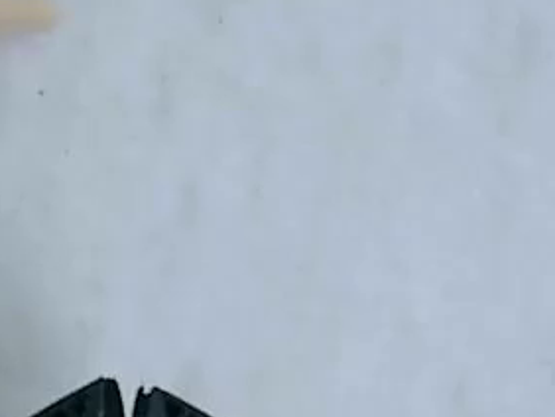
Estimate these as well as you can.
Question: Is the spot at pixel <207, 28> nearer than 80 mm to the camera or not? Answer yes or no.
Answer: no

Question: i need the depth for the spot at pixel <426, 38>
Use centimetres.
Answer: 19.7 cm

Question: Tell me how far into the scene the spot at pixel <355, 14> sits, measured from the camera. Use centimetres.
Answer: 19.0 cm

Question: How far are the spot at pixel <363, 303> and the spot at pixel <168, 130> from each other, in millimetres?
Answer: 53 mm

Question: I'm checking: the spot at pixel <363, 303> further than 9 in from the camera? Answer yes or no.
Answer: no

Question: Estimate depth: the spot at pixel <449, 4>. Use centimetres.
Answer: 20.1 cm

